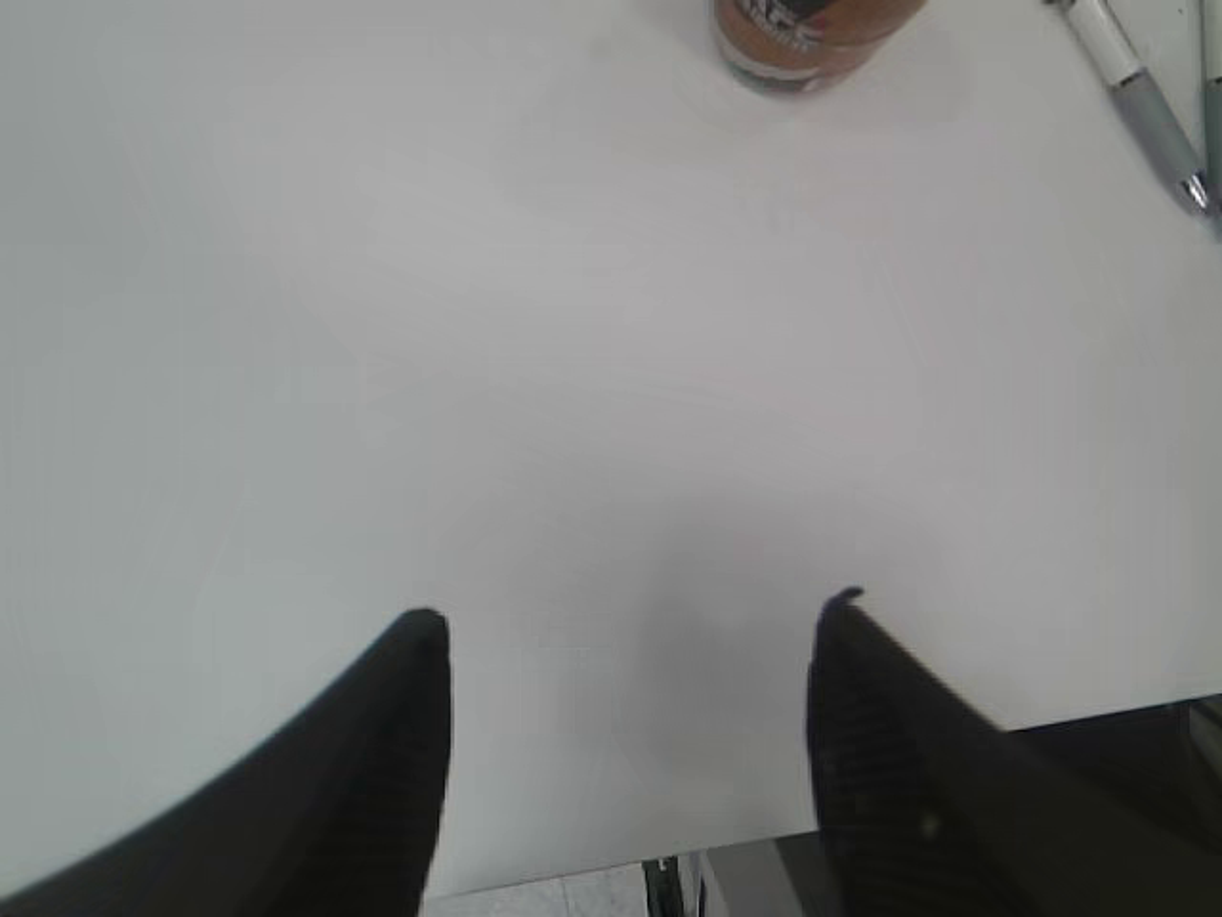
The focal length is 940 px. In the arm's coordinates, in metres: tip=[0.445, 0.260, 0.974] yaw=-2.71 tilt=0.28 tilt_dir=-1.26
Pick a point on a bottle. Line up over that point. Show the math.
Bottle: pixel (795, 46)
Going straight down, the gripper lands at: (601, 461)
Error right in the image ≈ 0.054 m
Error up in the image ≈ 0.127 m
Image right, in the arm's axes = (cos(yaw), sin(yaw)) = (cos(-2.71), sin(-2.71)) = (-0.908, -0.418)
Image up, in the arm's axes = (-sin(yaw), cos(yaw)) = (0.418, -0.908)
Move = error right × image right + error up × image up = 0.054 × (-0.908, -0.418) + 0.127 × (0.418, -0.908) = (0.004, -0.138) m
New position = tip + move = (0.445, 0.260) + (0.004, -0.138) = (0.449, 0.122) m
Length of the move = √(0.004² + (-0.138)²) = 0.138 m
Lined up already (within 0.02 m)? 0.138 ≥ 0.02, so no
